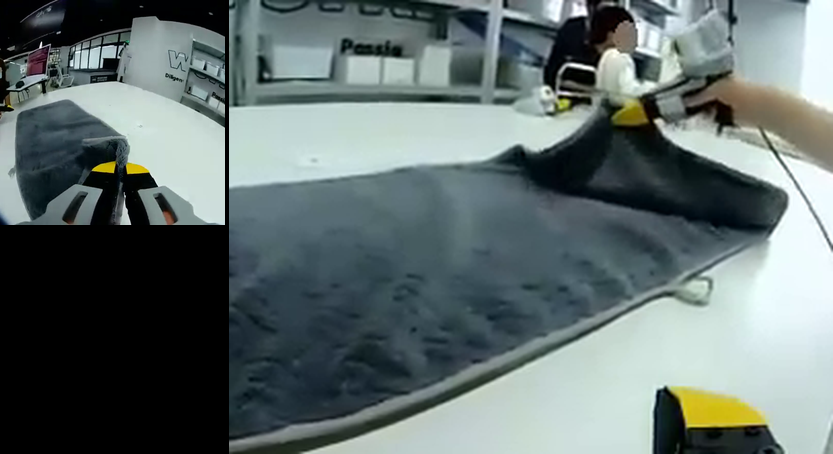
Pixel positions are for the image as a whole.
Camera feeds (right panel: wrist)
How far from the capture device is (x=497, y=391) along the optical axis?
20.5 centimetres

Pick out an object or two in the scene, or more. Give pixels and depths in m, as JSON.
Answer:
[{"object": "person", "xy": [605, 54], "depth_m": 1.455}, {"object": "dark grey towel", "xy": [412, 278], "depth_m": 0.276}]

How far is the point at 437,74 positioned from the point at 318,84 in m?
0.87

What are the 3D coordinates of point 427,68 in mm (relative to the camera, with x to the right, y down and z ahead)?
(-649, -1039, 2661)

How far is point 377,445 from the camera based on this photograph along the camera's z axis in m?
0.16

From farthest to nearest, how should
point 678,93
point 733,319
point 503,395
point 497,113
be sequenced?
point 497,113, point 678,93, point 733,319, point 503,395

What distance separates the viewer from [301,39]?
228.6 centimetres

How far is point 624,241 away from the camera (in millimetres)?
411

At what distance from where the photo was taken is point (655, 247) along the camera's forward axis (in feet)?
1.33

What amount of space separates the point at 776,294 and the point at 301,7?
2.85m

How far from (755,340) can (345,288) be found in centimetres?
29.0

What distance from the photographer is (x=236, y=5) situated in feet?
6.21

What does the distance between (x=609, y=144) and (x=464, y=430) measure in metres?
0.43

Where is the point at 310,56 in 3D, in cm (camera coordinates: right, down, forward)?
(-122.6, -98.9, 212.0)

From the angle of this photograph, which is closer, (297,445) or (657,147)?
(297,445)

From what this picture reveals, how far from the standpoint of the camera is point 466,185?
49.2cm

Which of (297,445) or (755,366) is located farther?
(755,366)

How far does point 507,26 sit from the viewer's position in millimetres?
3436
